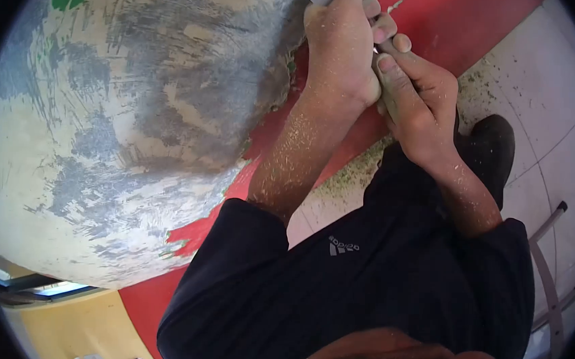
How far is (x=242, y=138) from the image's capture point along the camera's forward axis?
1.030 feet

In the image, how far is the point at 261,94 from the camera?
24.1 cm

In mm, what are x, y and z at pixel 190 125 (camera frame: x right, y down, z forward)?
(-115, -63, 222)

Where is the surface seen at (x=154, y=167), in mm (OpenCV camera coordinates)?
(-186, -16, 247)

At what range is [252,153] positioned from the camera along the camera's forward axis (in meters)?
0.368

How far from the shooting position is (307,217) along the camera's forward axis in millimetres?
1207

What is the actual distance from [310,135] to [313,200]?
0.974 metres

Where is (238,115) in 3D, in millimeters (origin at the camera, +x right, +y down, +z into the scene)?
(-64, -83, 255)

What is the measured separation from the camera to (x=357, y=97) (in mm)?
143

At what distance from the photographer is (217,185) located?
0.428 meters

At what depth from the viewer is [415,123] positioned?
12.5cm

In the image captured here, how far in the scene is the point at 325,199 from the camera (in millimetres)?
1077

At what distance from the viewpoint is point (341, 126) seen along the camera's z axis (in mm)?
177

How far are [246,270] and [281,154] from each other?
5.21 inches
